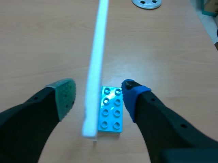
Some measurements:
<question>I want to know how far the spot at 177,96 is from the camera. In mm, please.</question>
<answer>225</answer>
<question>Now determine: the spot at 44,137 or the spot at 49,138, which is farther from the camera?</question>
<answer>spot at 49,138</answer>
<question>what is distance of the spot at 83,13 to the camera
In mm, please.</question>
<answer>307</answer>
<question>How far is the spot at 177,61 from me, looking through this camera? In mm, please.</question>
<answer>258</answer>
